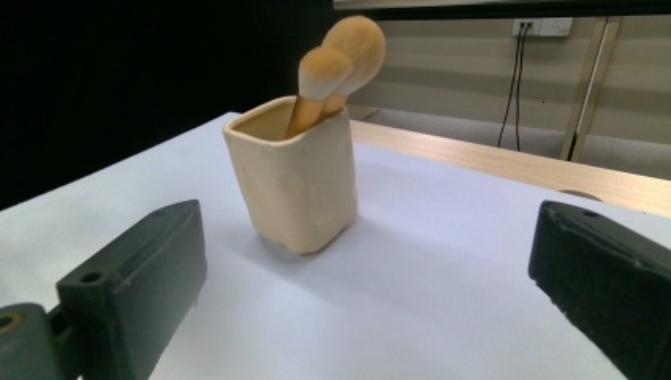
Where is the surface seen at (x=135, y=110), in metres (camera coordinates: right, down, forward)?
(-0.588, -0.233, 1.008)

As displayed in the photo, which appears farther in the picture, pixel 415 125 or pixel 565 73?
pixel 415 125

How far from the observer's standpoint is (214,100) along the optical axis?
48.69 inches

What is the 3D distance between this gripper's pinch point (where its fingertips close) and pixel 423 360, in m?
0.139

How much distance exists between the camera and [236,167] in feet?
0.899

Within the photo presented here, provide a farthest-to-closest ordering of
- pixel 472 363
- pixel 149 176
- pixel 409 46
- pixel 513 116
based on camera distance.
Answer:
pixel 409 46
pixel 513 116
pixel 149 176
pixel 472 363

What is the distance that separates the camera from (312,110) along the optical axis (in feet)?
0.774

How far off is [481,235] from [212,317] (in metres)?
0.220

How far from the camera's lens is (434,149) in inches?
18.10

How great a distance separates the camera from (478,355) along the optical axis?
20.1 cm

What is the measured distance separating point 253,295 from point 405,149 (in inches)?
11.55

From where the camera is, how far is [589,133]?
1209 mm

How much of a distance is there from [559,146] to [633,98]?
280 millimetres

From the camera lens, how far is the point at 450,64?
1370 millimetres

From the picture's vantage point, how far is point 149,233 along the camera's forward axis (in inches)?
2.81

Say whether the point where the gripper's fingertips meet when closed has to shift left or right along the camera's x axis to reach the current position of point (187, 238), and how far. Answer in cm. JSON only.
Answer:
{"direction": "left", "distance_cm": 4.3}

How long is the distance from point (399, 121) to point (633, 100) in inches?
38.24

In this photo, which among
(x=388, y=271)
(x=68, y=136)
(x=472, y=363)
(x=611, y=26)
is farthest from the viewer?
(x=611, y=26)

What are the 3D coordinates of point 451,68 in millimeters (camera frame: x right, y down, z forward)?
(469, -483, 1377)

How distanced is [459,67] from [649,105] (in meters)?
0.610

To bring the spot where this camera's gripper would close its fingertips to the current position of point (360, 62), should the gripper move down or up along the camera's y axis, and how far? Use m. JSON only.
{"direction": "up", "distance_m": 0.092}

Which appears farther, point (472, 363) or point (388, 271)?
point (388, 271)

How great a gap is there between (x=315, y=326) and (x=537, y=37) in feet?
4.264

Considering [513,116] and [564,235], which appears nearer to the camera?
[564,235]

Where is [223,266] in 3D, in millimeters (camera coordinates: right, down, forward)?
(-95, 66, 293)

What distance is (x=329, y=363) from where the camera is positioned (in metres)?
0.209

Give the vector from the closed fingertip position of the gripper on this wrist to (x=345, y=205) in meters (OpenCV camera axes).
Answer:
(0.000, 0.007, 0.181)
